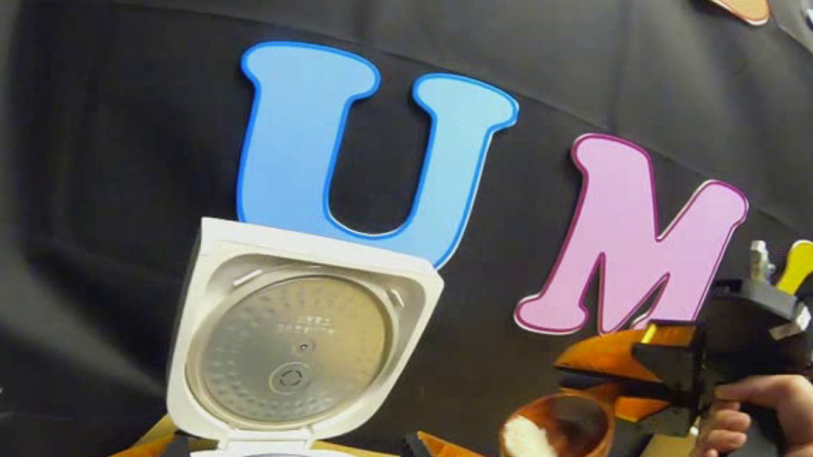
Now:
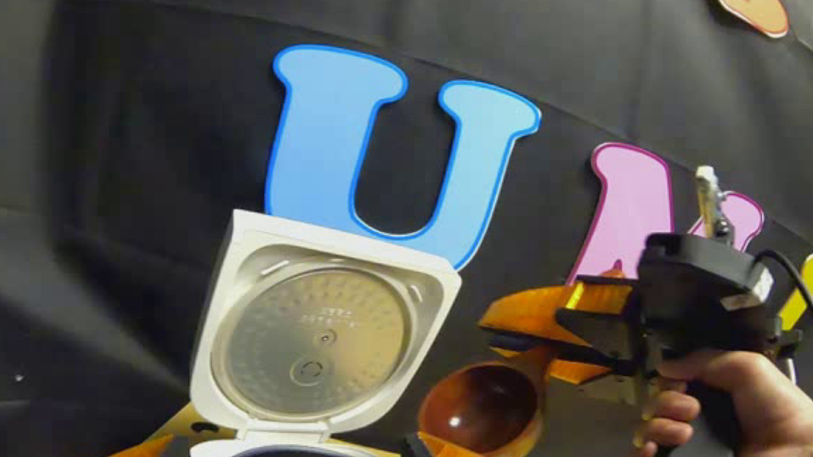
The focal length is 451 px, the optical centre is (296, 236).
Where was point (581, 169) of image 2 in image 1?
[562, 161]
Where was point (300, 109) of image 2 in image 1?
[269, 108]
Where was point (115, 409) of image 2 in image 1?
[96, 419]
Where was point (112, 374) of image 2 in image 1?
[91, 384]
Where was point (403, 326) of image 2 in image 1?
[385, 330]
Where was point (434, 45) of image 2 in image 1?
[407, 39]
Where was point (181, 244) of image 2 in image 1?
[152, 250]
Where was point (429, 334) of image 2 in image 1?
[411, 338]
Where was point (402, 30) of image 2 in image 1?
[373, 24]
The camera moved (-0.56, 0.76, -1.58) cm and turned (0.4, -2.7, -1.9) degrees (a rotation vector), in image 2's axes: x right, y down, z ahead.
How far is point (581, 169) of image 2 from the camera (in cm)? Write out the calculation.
In image 1: (562, 161)
Lens distortion: too large to triangulate
Depth ≈ 49.7 cm
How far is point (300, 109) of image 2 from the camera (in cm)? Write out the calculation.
In image 1: (269, 108)
Lens distortion: too large to triangulate
Depth ≈ 53.9 cm
